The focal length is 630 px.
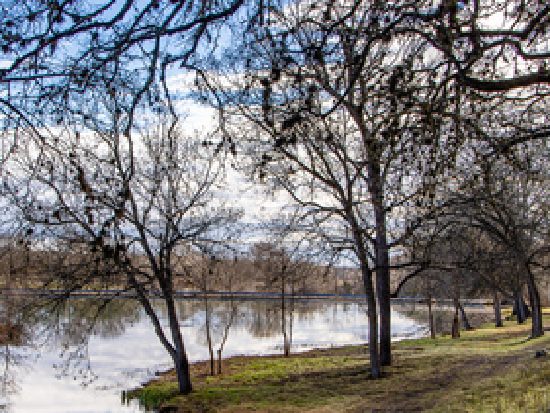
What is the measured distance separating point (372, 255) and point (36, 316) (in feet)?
36.1

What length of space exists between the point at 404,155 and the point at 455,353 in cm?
1896

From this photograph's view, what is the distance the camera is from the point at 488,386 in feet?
43.1

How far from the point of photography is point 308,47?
4.57 meters

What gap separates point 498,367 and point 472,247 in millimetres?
8179

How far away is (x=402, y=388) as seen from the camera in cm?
1680

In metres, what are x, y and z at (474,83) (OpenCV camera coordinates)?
(2.00, -1.24, 6.77)

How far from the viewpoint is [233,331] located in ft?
146

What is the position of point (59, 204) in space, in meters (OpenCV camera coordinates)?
(-1.69, -0.01, 4.78)

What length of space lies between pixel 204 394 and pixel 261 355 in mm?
11689

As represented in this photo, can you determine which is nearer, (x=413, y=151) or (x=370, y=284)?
(x=413, y=151)

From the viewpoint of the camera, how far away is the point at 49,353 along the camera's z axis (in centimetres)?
3265

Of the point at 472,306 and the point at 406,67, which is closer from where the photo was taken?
the point at 406,67

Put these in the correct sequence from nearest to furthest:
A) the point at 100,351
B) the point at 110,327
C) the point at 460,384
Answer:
the point at 460,384
the point at 100,351
the point at 110,327

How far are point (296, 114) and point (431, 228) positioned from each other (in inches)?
711

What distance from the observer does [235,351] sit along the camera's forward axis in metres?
34.8

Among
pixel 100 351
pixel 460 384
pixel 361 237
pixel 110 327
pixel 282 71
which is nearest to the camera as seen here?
pixel 282 71

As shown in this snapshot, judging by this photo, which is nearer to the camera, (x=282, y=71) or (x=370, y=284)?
(x=282, y=71)

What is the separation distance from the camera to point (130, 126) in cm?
421

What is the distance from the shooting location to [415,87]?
5.73 m

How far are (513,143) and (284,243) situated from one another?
43.6 ft

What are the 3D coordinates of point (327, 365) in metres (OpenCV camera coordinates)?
(1.88, 5.87, 23.28)

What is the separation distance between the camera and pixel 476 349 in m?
25.0
